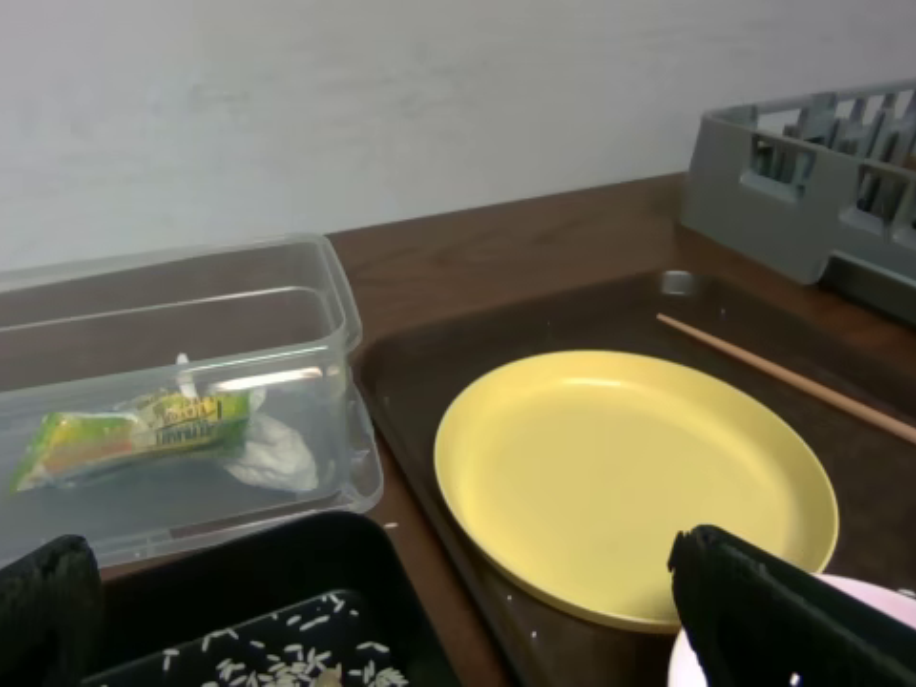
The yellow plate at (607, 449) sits 27 centimetres from the gripper's fingertips.
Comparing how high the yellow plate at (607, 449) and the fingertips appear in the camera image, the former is higher.
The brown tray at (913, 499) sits 33 centimetres from the gripper's fingertips.
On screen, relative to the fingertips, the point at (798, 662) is lower.
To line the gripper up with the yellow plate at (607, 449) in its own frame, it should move 12 centimetres right and 13 centimetres down.
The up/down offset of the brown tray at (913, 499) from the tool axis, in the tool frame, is 13 centimetres down.
